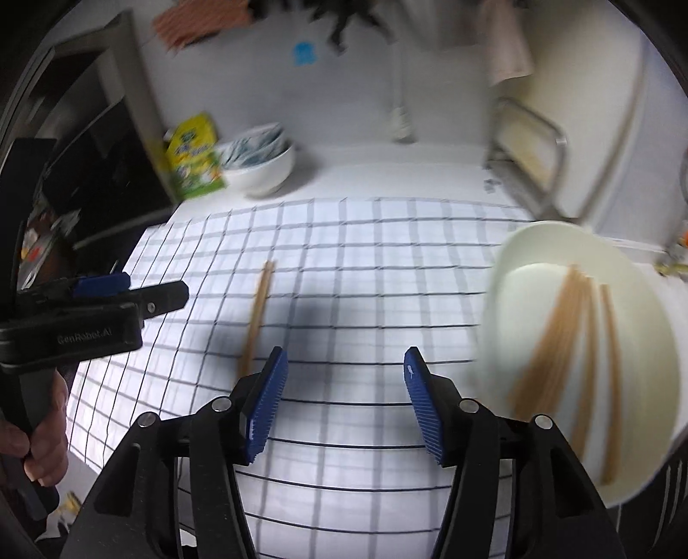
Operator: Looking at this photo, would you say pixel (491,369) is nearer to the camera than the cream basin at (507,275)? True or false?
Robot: True
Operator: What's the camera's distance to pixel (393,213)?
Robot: ~34.2 cm
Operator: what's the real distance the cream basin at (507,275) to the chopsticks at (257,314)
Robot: ~28.2 cm
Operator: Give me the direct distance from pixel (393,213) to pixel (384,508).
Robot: ~33.7 cm
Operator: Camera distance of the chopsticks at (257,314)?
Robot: ~28.6 cm
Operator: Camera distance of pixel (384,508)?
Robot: ~15.9 cm
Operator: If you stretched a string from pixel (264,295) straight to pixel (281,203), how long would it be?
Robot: ~15.9 cm
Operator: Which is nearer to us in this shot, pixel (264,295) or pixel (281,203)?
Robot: Pixel (264,295)
